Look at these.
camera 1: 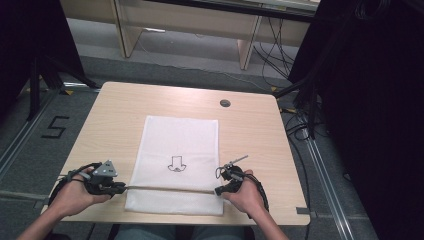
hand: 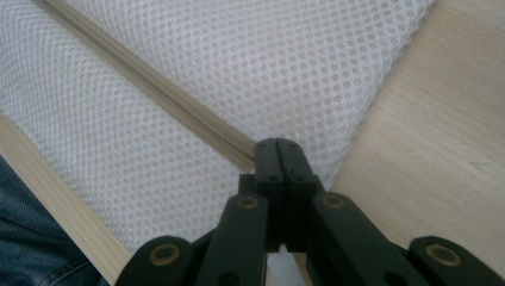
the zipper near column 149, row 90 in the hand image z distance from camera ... 4.4 inches.
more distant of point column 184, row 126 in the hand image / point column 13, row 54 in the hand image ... Point column 13, row 54 in the hand image.
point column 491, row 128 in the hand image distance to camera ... 3.8 inches.
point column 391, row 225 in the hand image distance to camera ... 4.0 inches.
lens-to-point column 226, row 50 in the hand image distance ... 4.1 inches.
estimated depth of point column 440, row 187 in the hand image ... 3.9 inches.
